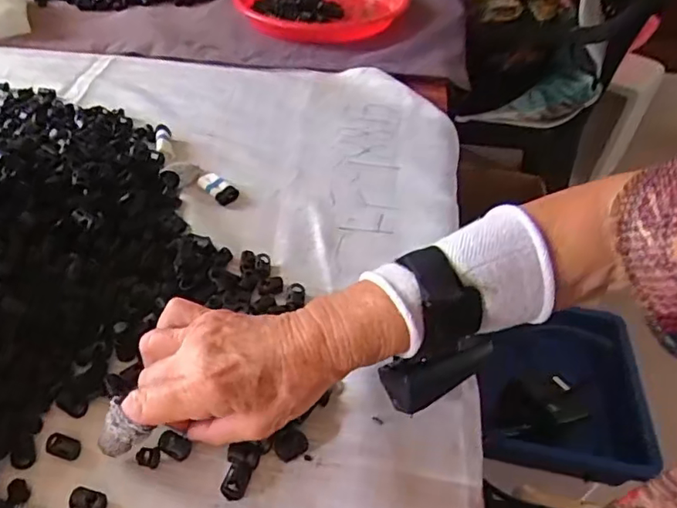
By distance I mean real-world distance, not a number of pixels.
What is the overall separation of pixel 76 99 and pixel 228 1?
0.24m

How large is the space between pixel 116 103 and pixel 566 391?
0.61 meters

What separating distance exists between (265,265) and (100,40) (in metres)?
0.47

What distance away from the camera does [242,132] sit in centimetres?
57.9

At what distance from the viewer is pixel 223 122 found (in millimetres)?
590

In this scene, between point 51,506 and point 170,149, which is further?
point 170,149

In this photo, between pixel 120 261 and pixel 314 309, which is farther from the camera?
pixel 120 261

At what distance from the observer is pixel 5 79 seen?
2.063 ft

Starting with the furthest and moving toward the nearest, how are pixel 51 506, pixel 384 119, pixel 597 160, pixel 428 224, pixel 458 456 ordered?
pixel 597 160
pixel 384 119
pixel 428 224
pixel 458 456
pixel 51 506

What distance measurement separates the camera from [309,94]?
62.4cm

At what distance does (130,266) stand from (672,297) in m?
0.33

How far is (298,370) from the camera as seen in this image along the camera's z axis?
0.30 metres

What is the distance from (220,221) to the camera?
0.48 metres

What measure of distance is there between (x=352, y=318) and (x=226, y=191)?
243mm

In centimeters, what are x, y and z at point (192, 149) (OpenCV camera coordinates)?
(-15.1, -10.7, 55.4)

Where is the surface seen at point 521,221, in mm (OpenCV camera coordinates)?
(100, -17, 332)

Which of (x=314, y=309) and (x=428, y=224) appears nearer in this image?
(x=314, y=309)

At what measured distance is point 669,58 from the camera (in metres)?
1.04

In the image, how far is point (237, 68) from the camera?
0.67m

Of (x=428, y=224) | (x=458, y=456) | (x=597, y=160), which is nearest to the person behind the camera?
(x=458, y=456)

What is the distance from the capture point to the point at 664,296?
0.30 m

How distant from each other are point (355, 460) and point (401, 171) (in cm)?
30.0

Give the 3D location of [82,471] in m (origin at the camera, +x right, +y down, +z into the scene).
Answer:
(-0.157, 0.133, 0.308)
